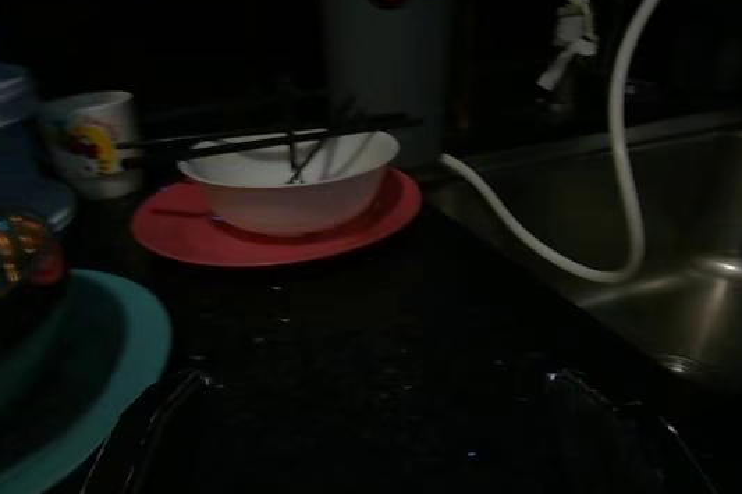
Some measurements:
Operator: The cup width in m? Number only.
Robot: 0.074
Operator: Depth reading at the cup in m? Number only.
Robot: 0.485
